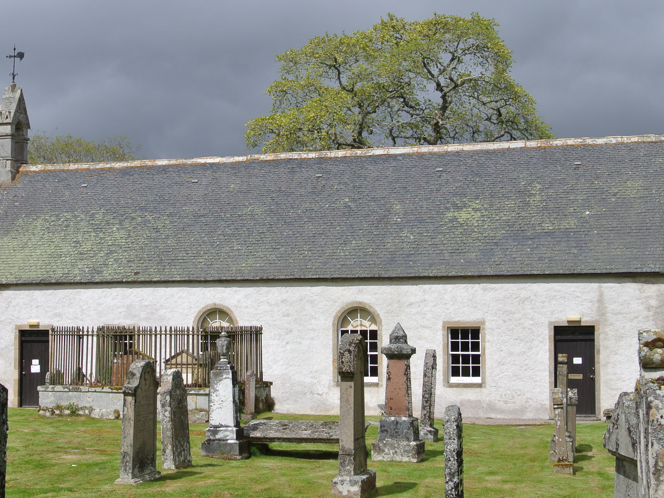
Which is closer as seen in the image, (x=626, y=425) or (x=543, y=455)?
(x=626, y=425)

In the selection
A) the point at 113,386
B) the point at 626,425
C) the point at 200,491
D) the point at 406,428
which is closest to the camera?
the point at 626,425

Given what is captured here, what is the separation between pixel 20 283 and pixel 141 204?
500cm

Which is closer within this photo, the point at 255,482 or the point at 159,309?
the point at 255,482

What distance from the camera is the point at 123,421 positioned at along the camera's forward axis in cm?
1221

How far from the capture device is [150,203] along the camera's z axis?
1153 inches

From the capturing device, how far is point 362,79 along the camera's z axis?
132 ft

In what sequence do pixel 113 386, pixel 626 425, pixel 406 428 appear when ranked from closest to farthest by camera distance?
pixel 626 425 < pixel 406 428 < pixel 113 386

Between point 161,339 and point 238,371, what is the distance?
2458 millimetres

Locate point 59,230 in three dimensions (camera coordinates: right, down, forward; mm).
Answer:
(-9450, -631, 28708)

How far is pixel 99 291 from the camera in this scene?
86.8 ft

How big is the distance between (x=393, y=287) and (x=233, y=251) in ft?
17.7

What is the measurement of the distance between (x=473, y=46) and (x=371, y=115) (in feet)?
19.0

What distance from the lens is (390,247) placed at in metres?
25.6

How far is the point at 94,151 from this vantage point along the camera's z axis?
50.8 metres

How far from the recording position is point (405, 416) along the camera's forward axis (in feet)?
51.3

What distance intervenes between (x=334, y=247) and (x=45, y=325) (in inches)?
380

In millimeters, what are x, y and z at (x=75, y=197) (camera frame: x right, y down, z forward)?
(-9292, -1866, 30088)

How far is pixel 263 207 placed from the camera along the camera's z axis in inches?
1109

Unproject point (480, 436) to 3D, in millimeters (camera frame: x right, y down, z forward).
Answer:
(3439, 4339, 19526)

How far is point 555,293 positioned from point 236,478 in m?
13.4

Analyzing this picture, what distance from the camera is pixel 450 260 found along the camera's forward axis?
24778 millimetres

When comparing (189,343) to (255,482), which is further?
(189,343)
